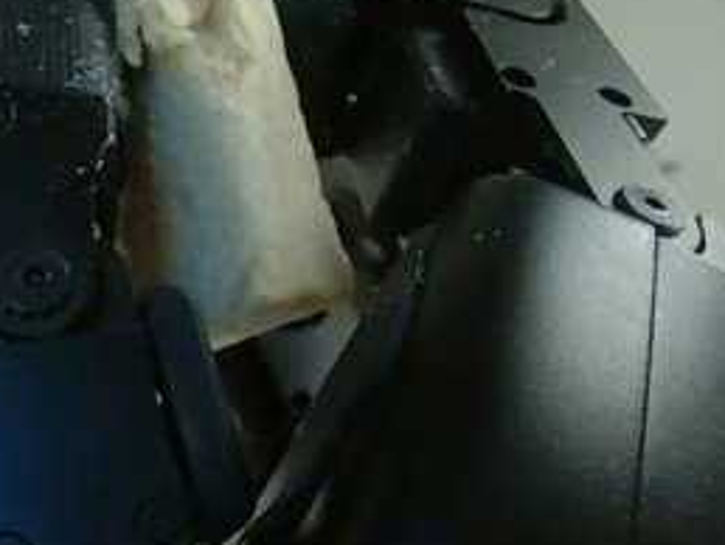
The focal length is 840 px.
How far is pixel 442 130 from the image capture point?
4.14 inches

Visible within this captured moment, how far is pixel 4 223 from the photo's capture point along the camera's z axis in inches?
2.87

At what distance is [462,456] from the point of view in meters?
0.061

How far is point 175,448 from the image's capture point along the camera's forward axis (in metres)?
0.073

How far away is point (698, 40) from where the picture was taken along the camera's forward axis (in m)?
4.783

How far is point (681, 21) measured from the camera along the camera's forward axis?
15.823ft

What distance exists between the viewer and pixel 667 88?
4.777m

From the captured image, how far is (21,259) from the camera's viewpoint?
72 millimetres

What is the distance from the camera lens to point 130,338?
0.242 feet
